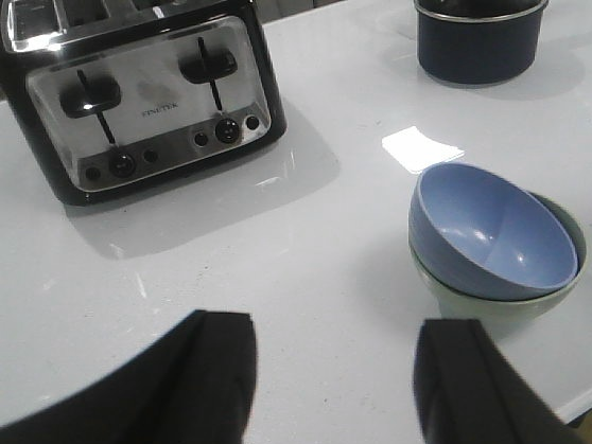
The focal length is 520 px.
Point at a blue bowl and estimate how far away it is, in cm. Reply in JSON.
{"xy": [484, 237], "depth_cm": 45.4}
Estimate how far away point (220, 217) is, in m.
0.548
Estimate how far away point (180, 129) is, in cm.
56.3
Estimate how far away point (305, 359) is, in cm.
41.0
